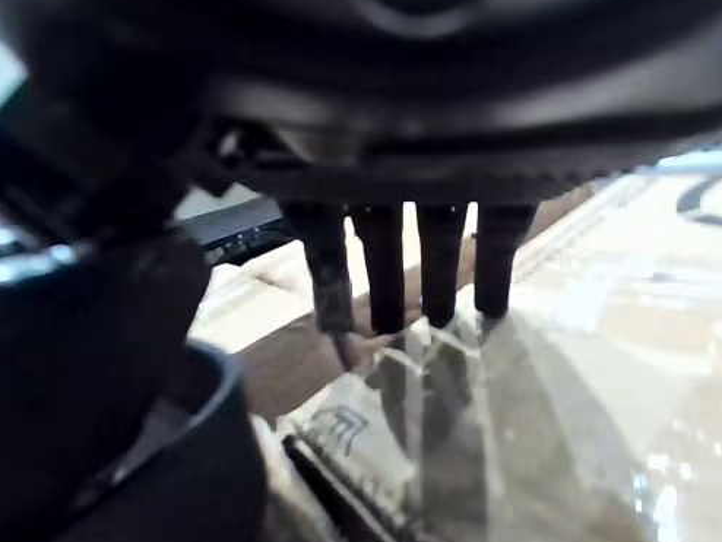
* **depth reading for pixel (661, 414) (centimetres):** 10.5
* **pixel (31, 389) compared to pixel (523, 411), nearer:** pixel (31, 389)
* **z offset pixel (446, 247) from pixel (652, 135) (centimetres):** 6.8
